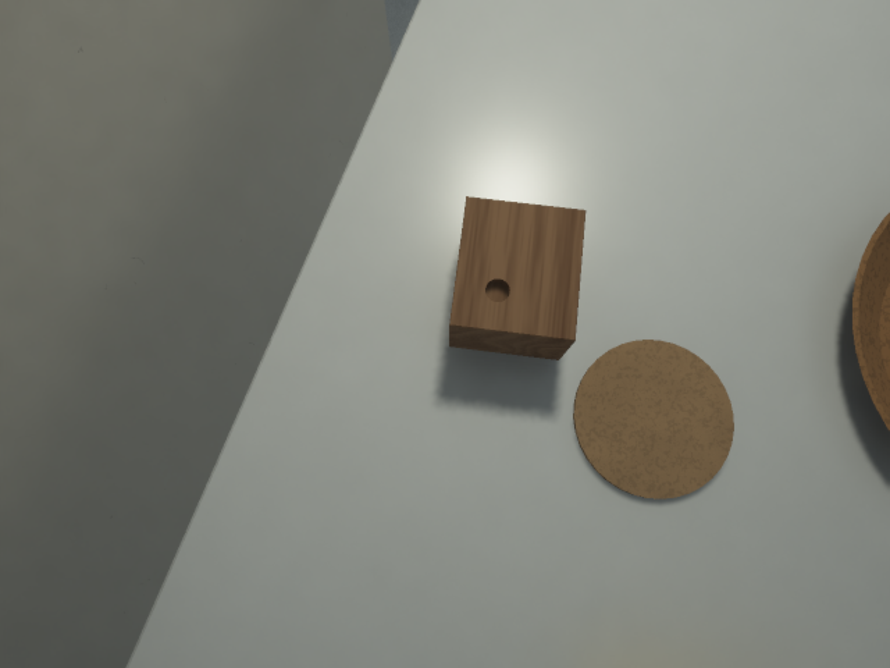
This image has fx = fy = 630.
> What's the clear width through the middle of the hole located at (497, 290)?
1.3 cm
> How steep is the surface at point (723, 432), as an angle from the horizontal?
0 degrees
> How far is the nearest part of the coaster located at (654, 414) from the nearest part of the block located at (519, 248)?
1.7 cm
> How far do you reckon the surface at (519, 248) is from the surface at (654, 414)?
12.4 cm
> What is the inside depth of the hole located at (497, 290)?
0.6 cm
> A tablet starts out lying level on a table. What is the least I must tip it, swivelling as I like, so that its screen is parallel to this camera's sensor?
14 degrees
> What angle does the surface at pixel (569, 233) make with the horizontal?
0 degrees
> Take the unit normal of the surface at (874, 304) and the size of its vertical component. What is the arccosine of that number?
39 degrees
